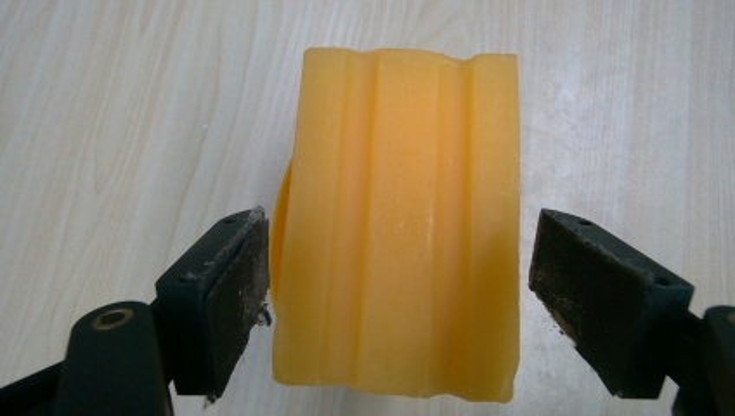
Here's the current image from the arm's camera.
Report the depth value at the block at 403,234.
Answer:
11.3 cm
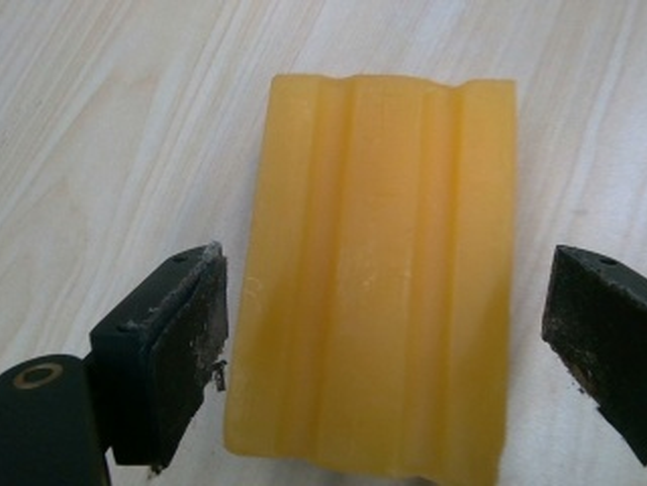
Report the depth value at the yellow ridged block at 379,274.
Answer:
11.3 cm
